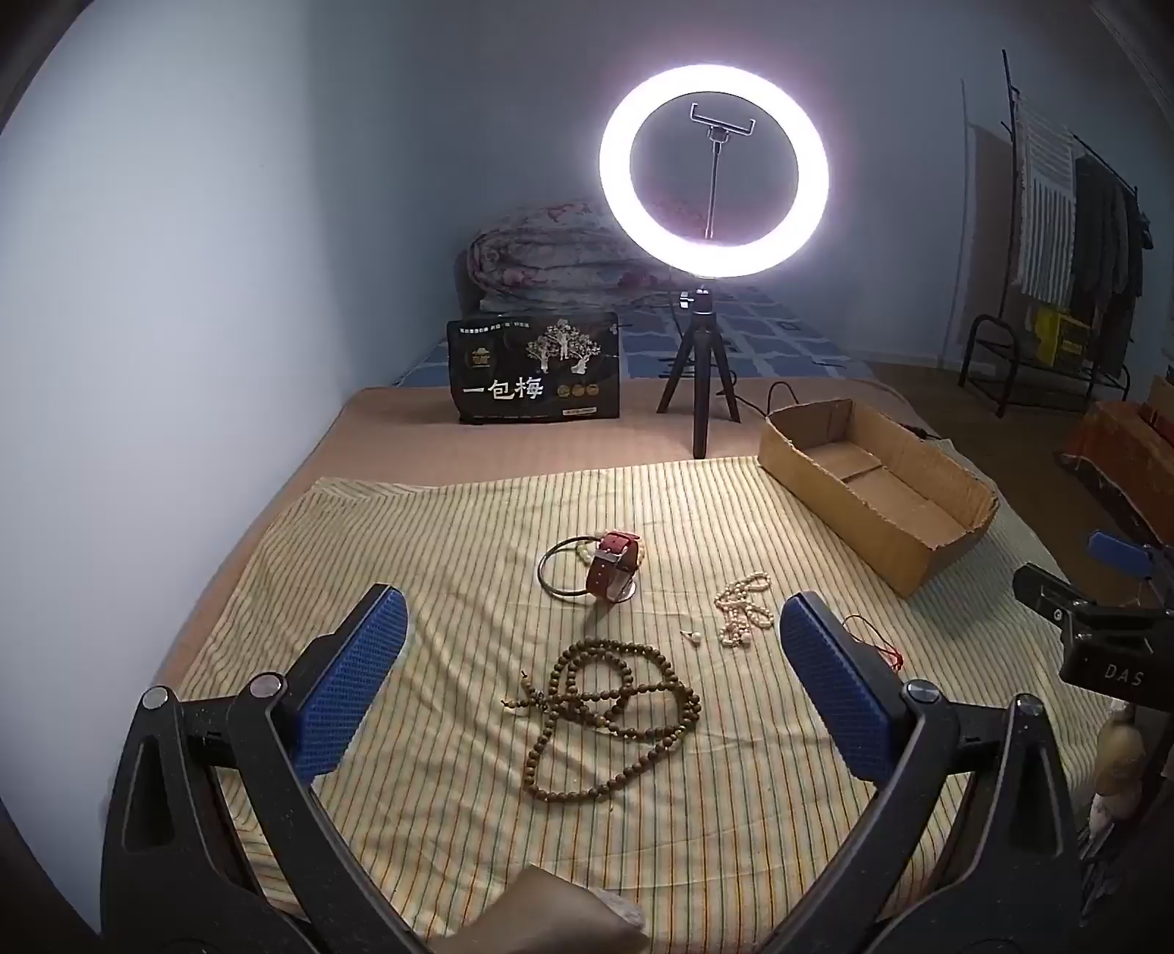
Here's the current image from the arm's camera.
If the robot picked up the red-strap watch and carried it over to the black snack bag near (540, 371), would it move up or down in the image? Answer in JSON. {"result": "up"}
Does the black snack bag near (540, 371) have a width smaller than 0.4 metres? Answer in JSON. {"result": true}
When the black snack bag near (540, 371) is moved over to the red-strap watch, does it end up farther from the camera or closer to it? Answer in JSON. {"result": "closer"}
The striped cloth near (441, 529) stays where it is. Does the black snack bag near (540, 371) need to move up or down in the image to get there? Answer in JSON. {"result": "down"}
